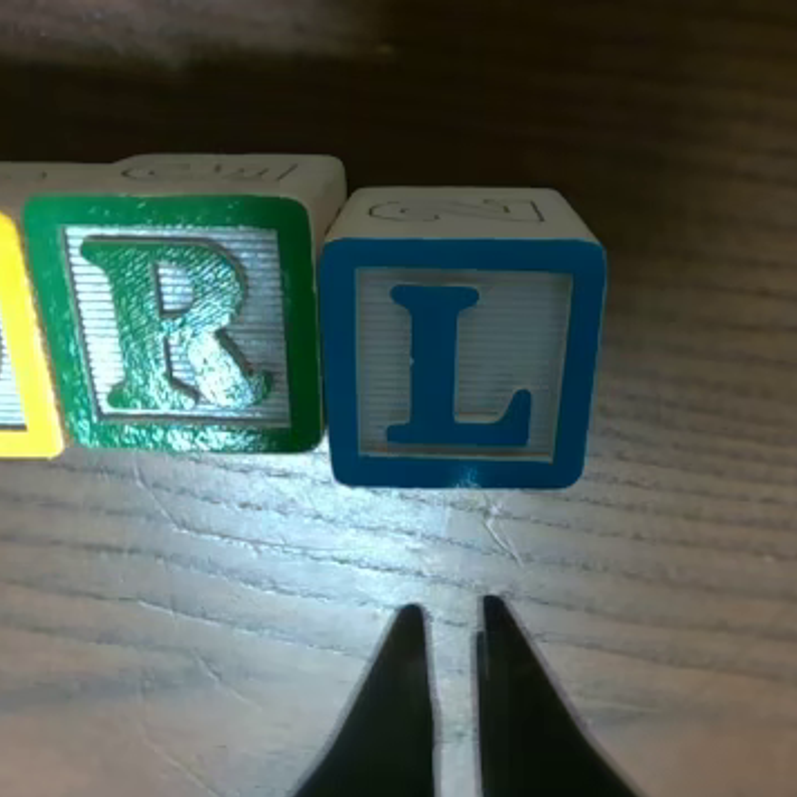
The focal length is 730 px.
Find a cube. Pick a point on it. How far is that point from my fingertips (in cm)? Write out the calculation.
Where the fingertips would meet: pixel (432, 666), depth ≈ 9.5 cm
Cube: pixel (464, 267), depth ≈ 7.6 cm
Forward = object depth - fingertip depth = 7.6 - 9.5 = -1.9 cm
Right of the fingertips ≈ 0.3 cm
Down from the fingertips ≈ -4.9 cm
Total distance = sqrt(forward^2 + right^2 + down^2) = sqrt((-1.9)^2 + 0.3^2 + (-4.9)^2) = 5.3 cm
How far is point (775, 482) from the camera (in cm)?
12.2
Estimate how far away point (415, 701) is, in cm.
6.9
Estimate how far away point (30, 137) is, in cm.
9.9
